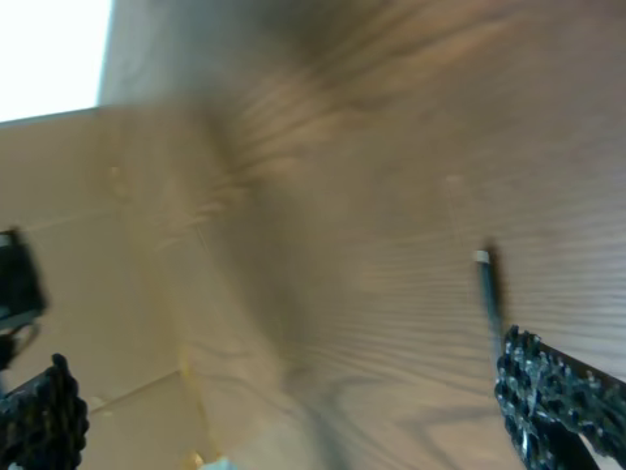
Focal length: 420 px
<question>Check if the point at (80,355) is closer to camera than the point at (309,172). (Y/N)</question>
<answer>N.</answer>
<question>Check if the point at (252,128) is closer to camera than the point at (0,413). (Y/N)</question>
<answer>N.</answer>
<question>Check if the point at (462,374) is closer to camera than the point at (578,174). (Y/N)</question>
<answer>N.</answer>
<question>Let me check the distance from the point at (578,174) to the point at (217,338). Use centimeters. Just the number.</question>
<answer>56.7</answer>
